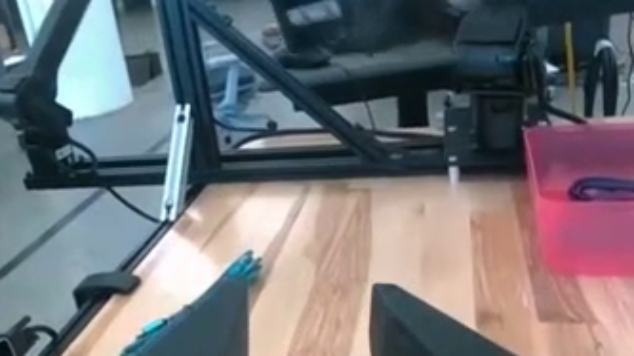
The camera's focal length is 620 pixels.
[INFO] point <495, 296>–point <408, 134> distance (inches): 14
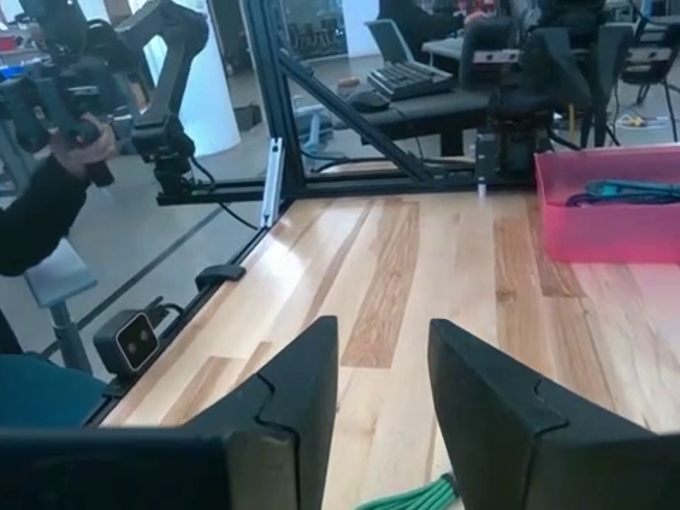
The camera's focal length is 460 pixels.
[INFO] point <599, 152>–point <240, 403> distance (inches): 26
